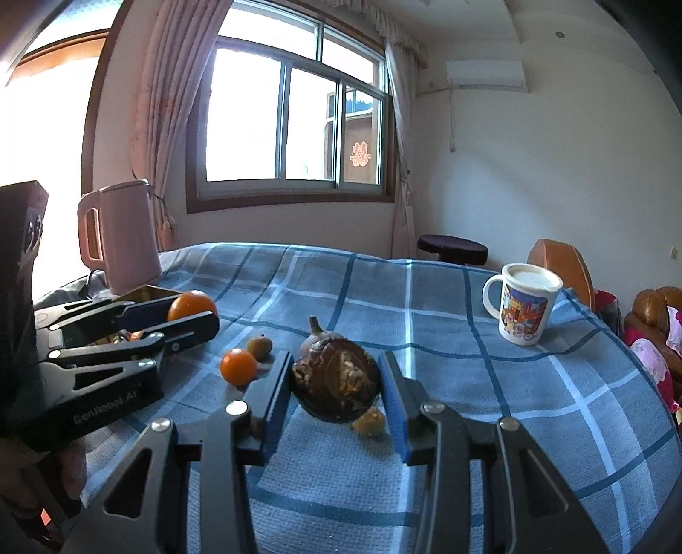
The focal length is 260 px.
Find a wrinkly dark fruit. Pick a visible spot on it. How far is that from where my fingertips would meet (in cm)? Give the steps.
Where the fingertips would meet: at (335, 363), depth: about 12.9 cm
Wrinkly dark fruit: at (335, 382), depth: about 9.9 cm
Forward = object depth - fingertip depth = 9.9 - 12.9 = -3.0 cm
Right of the fingertips: about 0.0 cm
Down from the fingertips: about -0.1 cm
Total distance = sqrt(forward^2 + right^2 + down^2) = sqrt((-3.0)^2 + 0.0^2 + (-0.1)^2) = 3.0 cm
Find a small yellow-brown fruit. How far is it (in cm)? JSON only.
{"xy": [259, 347], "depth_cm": 26.6}
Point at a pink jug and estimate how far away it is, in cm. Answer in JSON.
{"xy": [124, 237], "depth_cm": 38.5}
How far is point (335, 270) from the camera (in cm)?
44.9
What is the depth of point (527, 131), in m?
1.466
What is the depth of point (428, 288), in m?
0.406
